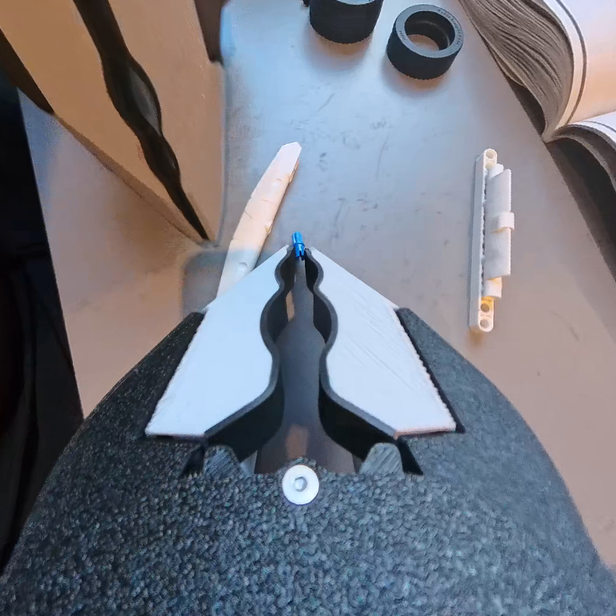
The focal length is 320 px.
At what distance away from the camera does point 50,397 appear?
0.22 m

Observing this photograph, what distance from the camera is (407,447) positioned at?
64 mm

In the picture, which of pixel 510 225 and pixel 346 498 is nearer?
pixel 346 498

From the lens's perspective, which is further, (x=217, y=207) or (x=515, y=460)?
(x=217, y=207)

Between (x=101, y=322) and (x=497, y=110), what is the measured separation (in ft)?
0.82

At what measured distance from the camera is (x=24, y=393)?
220 millimetres

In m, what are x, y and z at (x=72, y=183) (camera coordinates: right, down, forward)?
(-0.119, -0.064, 0.152)

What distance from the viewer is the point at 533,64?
173mm

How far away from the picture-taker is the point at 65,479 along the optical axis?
0.190ft

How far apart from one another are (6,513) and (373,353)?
9.96 inches

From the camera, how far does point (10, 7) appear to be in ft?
0.27

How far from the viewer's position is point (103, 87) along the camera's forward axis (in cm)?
9.3

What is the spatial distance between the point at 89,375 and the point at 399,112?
0.699ft

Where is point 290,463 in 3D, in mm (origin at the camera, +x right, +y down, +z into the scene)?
(-7, 64, 139)

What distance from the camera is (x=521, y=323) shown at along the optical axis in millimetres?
163

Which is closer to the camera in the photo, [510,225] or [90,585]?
[90,585]

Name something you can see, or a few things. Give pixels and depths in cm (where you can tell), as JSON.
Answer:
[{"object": "white panel", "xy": [273, 191], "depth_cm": 16.1}, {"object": "blue pin", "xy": [297, 244]}, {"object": "white beam", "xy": [490, 236], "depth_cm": 15.4}, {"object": "open manual", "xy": [598, 41], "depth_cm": 15.6}]

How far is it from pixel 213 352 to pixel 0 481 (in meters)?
0.22
